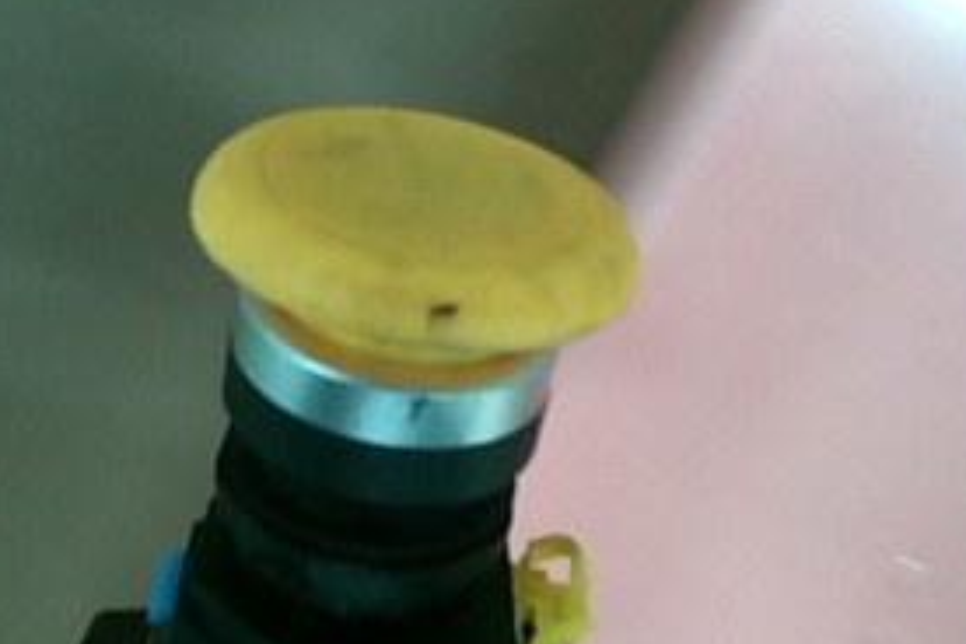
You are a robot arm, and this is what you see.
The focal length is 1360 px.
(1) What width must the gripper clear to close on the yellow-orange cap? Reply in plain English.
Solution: I'd estimate 1.6 inches.
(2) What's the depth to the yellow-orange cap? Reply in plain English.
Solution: Around 4.9 inches.
